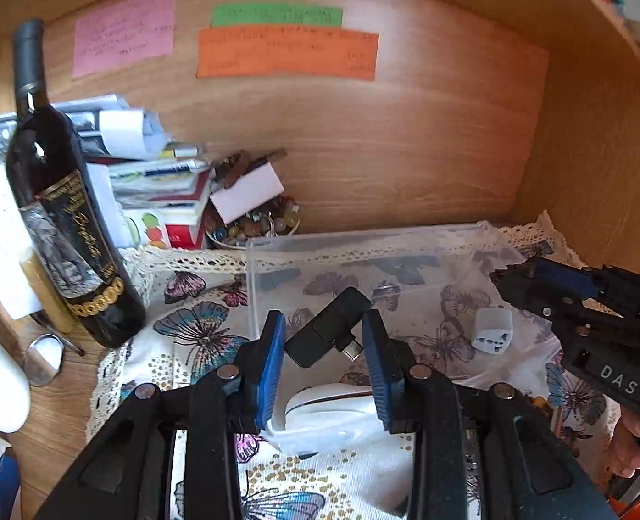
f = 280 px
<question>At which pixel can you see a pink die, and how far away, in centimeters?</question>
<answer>Not in view.</answer>
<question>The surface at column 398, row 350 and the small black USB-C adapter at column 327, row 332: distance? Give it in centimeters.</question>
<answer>3.8 cm.</answer>
